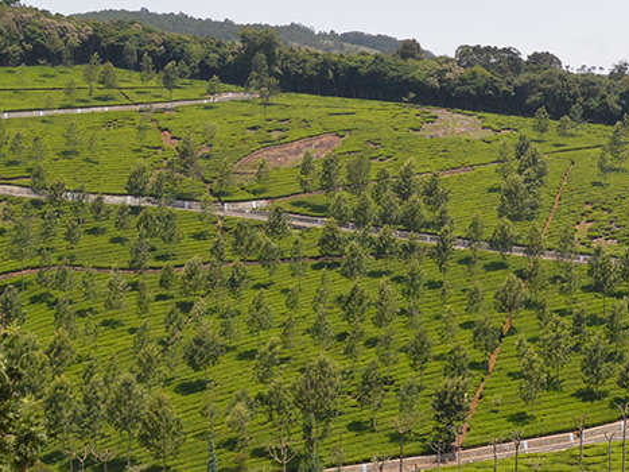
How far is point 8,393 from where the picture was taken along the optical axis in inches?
1009

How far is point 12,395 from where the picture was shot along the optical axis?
84.0 ft

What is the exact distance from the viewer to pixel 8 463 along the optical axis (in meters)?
25.6

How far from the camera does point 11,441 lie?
25572 millimetres
